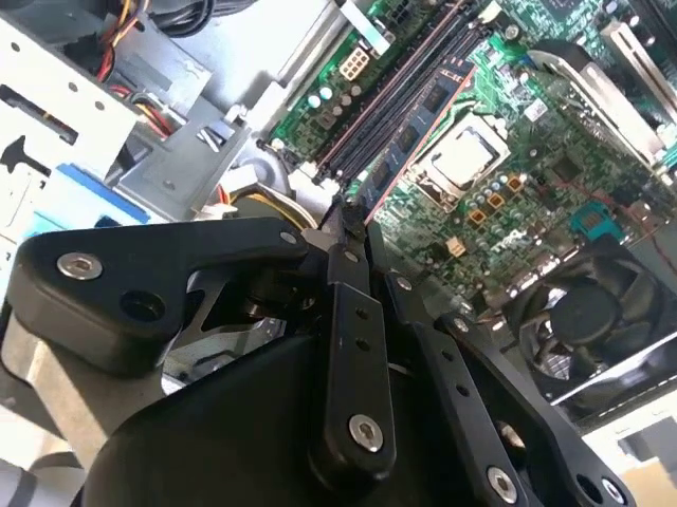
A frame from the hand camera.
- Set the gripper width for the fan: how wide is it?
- 9.1 centimetres
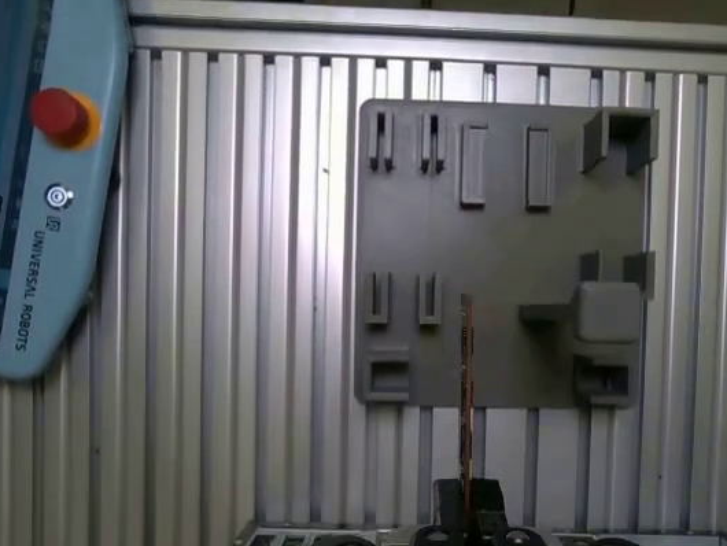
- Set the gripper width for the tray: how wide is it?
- 20.2 centimetres
